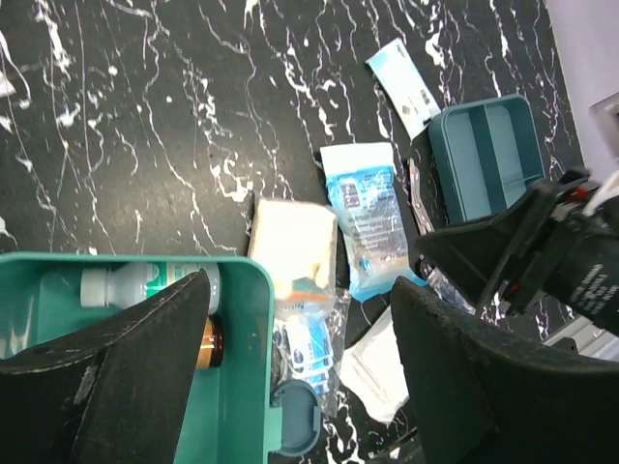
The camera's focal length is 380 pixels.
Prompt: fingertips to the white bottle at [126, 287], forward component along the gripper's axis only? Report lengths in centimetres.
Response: 6.6 centimetres

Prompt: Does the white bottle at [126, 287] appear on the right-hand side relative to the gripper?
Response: no

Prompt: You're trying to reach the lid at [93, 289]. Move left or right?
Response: left

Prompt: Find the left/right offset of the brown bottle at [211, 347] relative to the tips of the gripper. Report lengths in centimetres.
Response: 7.0 centimetres to the left

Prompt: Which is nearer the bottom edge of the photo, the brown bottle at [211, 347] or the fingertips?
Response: the brown bottle at [211, 347]

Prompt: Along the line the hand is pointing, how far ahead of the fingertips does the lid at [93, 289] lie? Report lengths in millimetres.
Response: 62 millimetres

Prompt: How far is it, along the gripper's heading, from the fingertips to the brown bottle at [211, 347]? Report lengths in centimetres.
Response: 4.1 centimetres

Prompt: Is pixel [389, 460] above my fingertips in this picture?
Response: no

